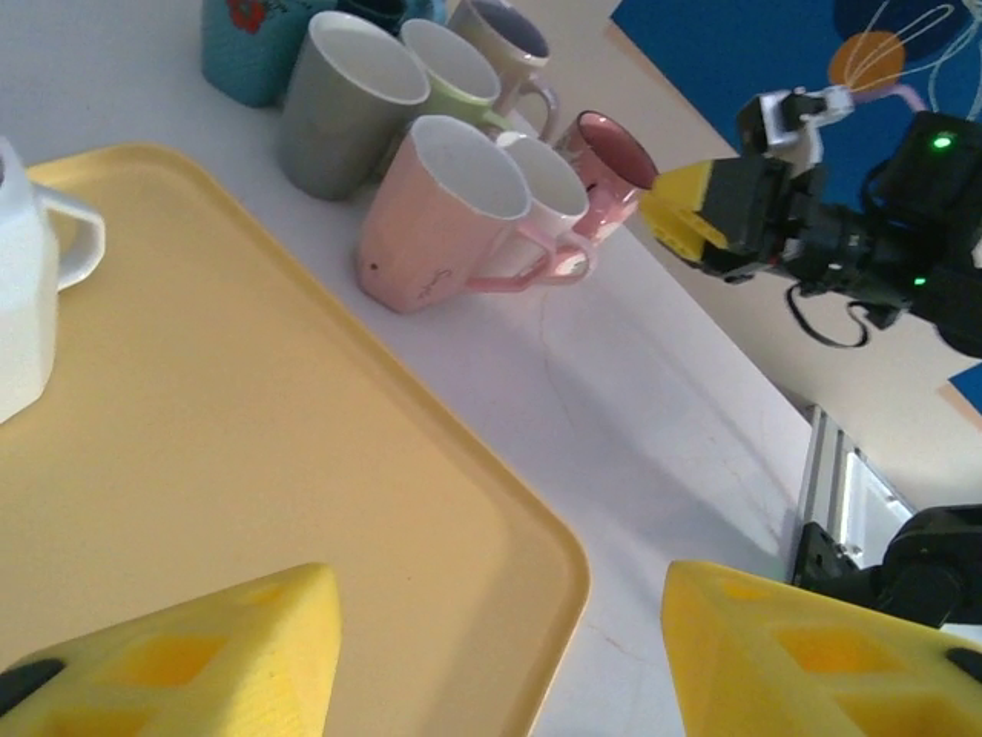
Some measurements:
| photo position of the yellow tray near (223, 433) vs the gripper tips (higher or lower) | higher |
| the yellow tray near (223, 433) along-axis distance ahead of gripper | 186 mm |
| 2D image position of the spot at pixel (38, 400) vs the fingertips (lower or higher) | higher |
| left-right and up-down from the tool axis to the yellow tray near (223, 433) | left by 137 mm, down by 88 mm |
